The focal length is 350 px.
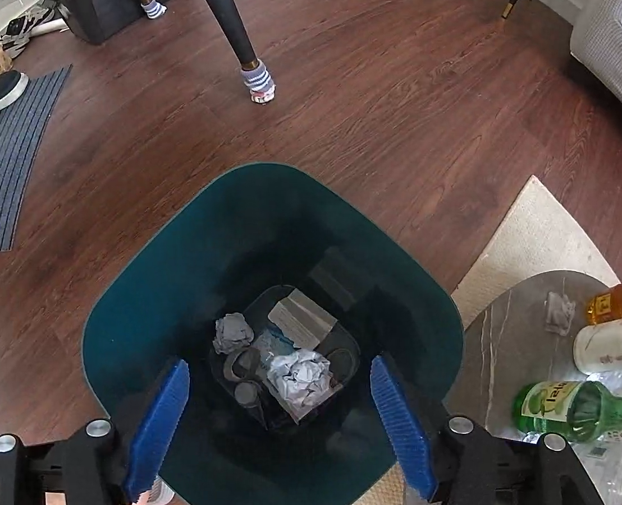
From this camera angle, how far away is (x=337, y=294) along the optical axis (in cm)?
42.3

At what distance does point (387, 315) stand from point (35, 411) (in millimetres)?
606

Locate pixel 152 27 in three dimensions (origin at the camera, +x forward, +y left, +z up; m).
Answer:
(0.733, 0.420, 0.636)

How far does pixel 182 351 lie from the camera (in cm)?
39.4

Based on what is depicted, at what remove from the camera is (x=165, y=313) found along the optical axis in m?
0.306

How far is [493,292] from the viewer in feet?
1.671

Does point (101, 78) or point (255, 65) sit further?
point (101, 78)

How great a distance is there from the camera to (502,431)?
0.320 meters

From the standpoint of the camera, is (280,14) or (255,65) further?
(280,14)

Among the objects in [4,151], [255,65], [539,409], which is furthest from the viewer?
[4,151]

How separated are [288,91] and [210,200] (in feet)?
1.578

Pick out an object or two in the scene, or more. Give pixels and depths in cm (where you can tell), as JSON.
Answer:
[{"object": "small box", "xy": [302, 319], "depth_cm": 44.0}, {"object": "dark teal bin", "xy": [145, 294], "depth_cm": 25.6}, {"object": "grey paper ball", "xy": [233, 332], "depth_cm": 43.4}, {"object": "green bottle", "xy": [583, 409]}, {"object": "crumpled tissue", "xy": [559, 312], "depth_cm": 36.7}, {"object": "white bottle", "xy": [617, 342]}]

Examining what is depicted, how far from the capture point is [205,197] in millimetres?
241

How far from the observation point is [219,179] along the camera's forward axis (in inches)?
9.42

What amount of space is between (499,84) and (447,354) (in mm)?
762

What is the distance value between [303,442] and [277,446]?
0.035 m

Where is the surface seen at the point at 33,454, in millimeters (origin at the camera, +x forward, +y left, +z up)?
(53, 68, -50)

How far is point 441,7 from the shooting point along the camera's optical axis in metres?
0.792
